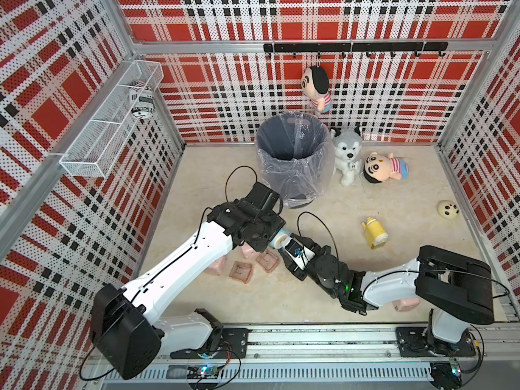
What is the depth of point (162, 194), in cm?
111.9
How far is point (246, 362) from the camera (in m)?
0.728
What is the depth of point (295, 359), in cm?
73.3
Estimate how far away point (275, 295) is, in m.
0.840
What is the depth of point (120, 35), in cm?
86.2
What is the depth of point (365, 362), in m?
0.730
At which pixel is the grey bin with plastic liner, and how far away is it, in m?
(295, 151), 0.990 m
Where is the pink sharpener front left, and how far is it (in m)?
(216, 267), 0.824 m
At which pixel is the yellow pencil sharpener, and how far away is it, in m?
(376, 234), 0.885 m
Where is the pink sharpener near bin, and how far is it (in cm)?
(250, 253), 86.1 cm
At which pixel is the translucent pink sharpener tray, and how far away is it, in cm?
(242, 272), 87.9 cm
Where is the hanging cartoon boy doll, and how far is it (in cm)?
(316, 82), 92.5 cm
